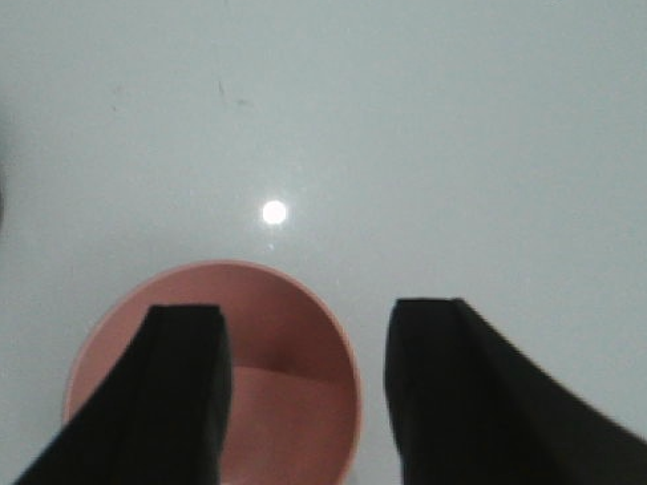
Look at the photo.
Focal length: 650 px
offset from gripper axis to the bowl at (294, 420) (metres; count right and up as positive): -0.003, -0.164
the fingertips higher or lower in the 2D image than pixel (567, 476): higher
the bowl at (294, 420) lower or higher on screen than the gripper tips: lower
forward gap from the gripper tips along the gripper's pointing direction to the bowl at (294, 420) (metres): 0.169
